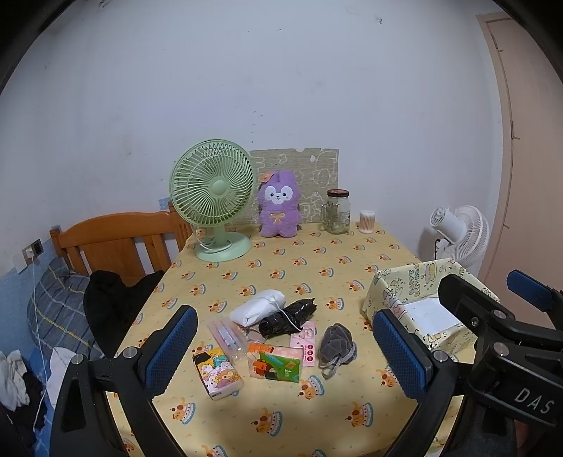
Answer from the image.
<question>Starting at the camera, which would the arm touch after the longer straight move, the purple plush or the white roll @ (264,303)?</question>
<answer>The purple plush</answer>
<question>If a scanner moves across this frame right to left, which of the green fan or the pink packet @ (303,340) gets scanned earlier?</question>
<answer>The pink packet</answer>
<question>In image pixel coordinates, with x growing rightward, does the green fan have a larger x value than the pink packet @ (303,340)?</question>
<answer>No</answer>
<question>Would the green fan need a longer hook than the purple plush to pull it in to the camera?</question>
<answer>No</answer>
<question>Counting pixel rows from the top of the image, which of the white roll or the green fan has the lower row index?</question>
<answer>The green fan</answer>
